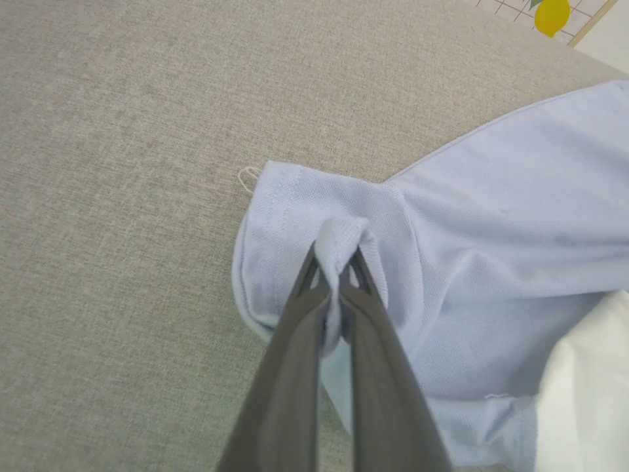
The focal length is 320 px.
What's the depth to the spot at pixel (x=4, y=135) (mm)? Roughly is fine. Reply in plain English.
About 158 mm.
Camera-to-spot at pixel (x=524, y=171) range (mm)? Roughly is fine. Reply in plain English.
205 mm from the camera.
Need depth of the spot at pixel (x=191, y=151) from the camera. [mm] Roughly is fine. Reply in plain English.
The spot at pixel (x=191, y=151) sits about 170 mm away.
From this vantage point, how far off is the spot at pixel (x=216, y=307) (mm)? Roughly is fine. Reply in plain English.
It's roughly 147 mm from the lens.
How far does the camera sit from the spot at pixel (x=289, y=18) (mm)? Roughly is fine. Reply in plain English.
Roughly 223 mm.
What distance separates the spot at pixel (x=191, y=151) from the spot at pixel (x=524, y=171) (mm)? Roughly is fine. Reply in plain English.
approx 208 mm
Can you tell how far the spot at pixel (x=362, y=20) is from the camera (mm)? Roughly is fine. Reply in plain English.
Estimated at 239 mm.
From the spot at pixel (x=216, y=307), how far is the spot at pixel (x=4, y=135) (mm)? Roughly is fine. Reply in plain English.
roughly 141 mm
